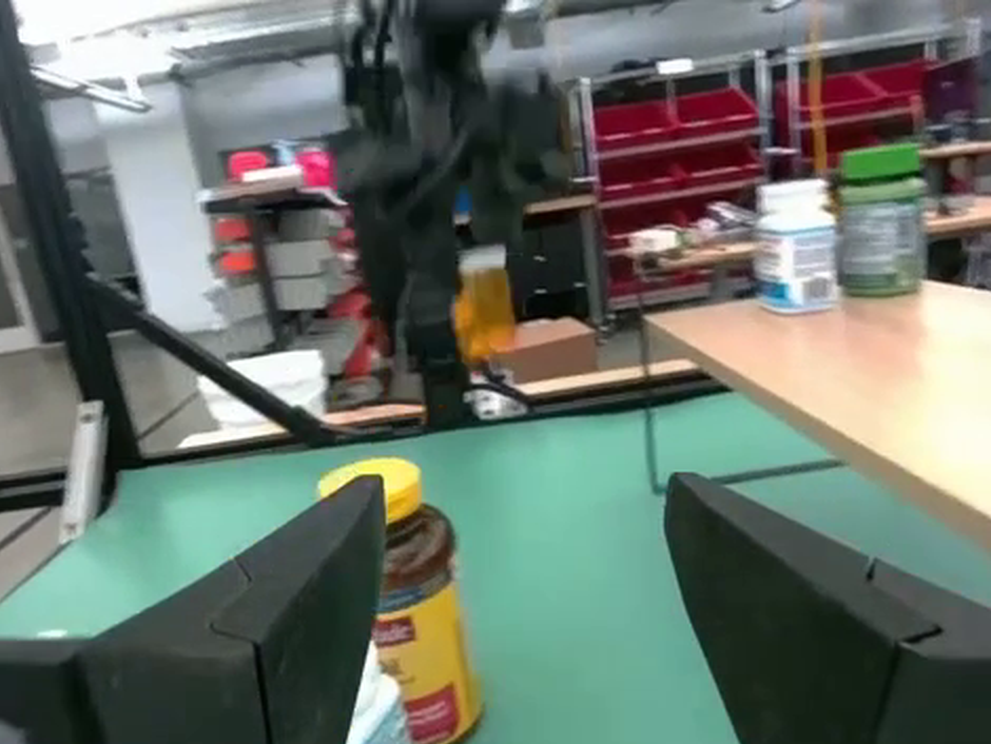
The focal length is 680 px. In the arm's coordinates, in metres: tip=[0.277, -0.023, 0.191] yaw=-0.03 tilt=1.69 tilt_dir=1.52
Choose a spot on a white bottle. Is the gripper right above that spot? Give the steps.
White bottle: at (795, 230)
Spot straight below the gripper: below the image
Error right in the image ~ 0.197 m
Error up in the image ~ 0.319 m
Image right, in the arm's axes = (cos(yaw), sin(yaw)) = (cos(-0.03), sin(-0.03)) = (1.000, -0.030)
Image up, in the arm's axes = (-sin(yaw), cos(yaw)) = (0.030, 1.000)
Move = error right * image right + error up * image up = 0.197 * (1.000, -0.030) + 0.319 * (0.030, 1.000) = (0.207, 0.313) m
New position = tip + move = (0.277, -0.023) + (0.207, 0.313) = (0.484, 0.290) m
Length of the move = sqrt(0.207**2 + 0.313**2) = 0.375 m
Lined up (within 0.02 m)? 0.375 >= 0.02, so no
